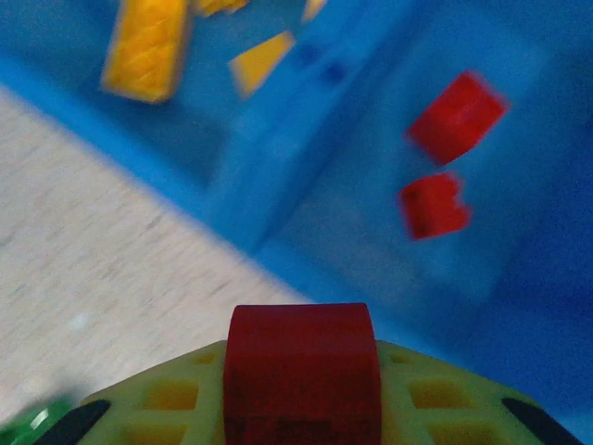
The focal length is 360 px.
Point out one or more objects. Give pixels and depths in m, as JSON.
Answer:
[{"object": "red brick", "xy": [301, 371], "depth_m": 0.071}, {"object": "divider", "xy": [278, 185], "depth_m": 0.120}]

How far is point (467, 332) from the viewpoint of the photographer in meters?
0.211

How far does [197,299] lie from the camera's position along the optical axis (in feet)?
0.689

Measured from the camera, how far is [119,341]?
0.672 feet

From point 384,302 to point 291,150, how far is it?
0.135 m

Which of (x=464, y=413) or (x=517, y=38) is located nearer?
(x=464, y=413)

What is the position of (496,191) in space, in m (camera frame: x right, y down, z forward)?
(0.123, -0.022, 0.224)

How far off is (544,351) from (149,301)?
198 millimetres

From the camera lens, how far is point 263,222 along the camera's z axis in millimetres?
138

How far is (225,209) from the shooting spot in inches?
5.60

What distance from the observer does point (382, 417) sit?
61mm

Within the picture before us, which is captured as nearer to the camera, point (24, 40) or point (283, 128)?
point (283, 128)

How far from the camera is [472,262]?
218 mm

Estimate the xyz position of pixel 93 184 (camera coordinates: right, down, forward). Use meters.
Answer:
(-0.122, -0.025, 0.214)

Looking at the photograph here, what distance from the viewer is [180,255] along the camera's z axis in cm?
21.2

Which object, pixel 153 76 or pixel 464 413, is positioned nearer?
pixel 464 413

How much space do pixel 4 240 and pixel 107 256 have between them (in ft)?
0.195
